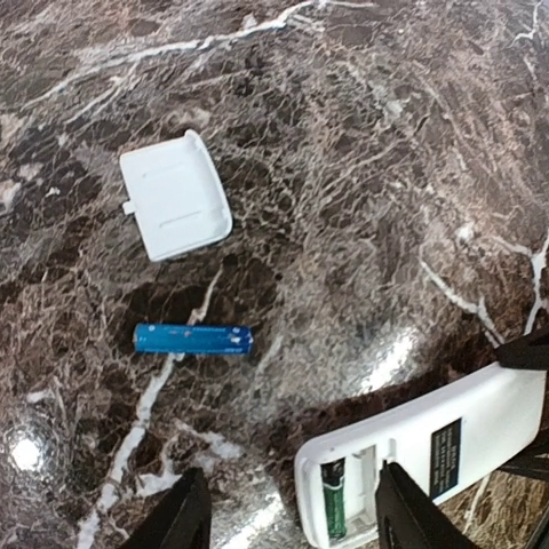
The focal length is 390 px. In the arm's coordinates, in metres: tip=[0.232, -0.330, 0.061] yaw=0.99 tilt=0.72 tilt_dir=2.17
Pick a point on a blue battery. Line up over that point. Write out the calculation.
Blue battery: pixel (153, 337)
Where the gripper would land: (251, 446)
Offset right in the picture: about -0.037 m
Offset up in the picture: about 0.042 m
Picture right, in the arm's axes = (cos(yaw), sin(yaw)) = (cos(0.99), sin(0.99)) = (0.549, 0.836)
Picture up, in the arm's axes = (-sin(yaw), cos(yaw)) = (-0.836, 0.549)
Move = offset right * picture right + offset up * picture up = -0.037 * (0.549, 0.836) + 0.042 * (-0.836, 0.549) = (-0.055, -0.008) m
Target = tip + move = (0.232, -0.330) + (-0.055, -0.008) = (0.177, -0.338) m
Distance to move = sqrt((-0.055)^2 + (-0.008)^2) = 0.056 m
Lined up before the move (within 0.02 m)? 0.056 >= 0.02, so no
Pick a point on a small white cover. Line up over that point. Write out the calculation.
Small white cover: pixel (178, 206)
Where the gripper would land: (251, 446)
Offset right in the picture: about -0.030 m
Offset up in the picture: about 0.095 m
Picture right, in the arm's axes = (cos(yaw), sin(yaw)) = (cos(0.99), sin(0.99)) = (0.549, 0.836)
Picture up, in the arm's axes = (-sin(yaw), cos(yaw)) = (-0.836, 0.549)
Move = offset right * picture right + offset up * picture up = -0.030 * (0.549, 0.836) + 0.095 * (-0.836, 0.549) = (-0.096, 0.027) m
Target = tip + move = (0.232, -0.330) + (-0.096, 0.027) = (0.136, -0.303) m
Distance to move = sqrt((-0.096)^2 + 0.027^2) = 0.100 m
Lined up before the move (within 0.02 m)? 0.100 >= 0.02, so no
